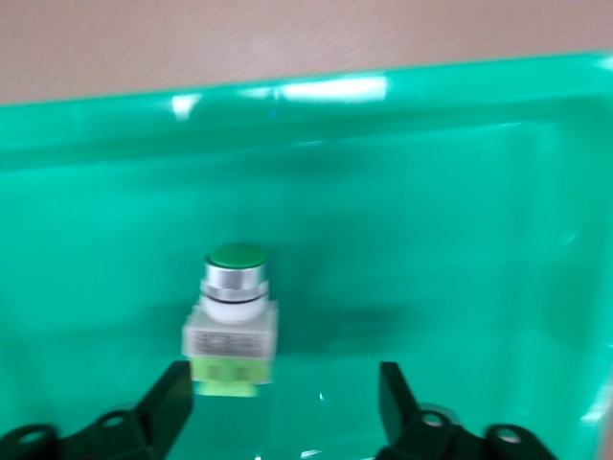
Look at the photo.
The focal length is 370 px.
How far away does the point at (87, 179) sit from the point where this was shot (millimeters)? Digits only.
161
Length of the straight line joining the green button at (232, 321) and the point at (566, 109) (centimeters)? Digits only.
16.1
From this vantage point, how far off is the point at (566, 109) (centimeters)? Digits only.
14.5
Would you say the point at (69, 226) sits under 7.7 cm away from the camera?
no
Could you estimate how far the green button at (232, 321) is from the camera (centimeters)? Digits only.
16.1
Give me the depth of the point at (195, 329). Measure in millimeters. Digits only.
158
